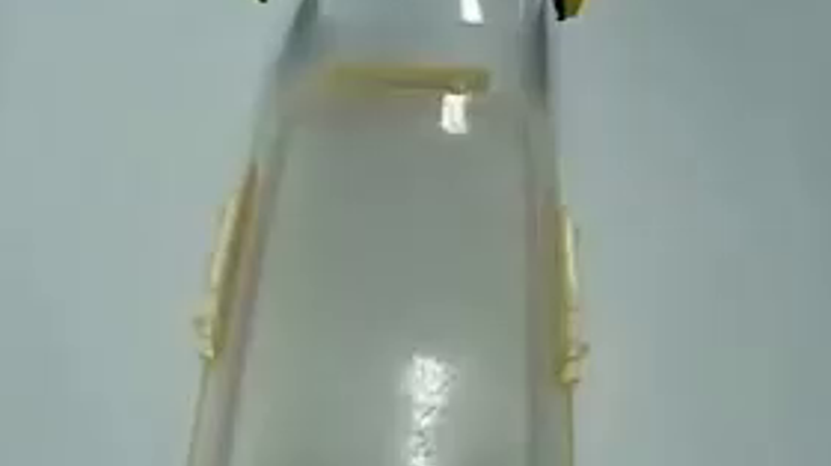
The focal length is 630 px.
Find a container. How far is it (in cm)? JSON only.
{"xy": [390, 313], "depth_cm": 20.2}
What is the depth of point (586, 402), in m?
0.189
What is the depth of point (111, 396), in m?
0.190
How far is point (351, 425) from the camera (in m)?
0.186
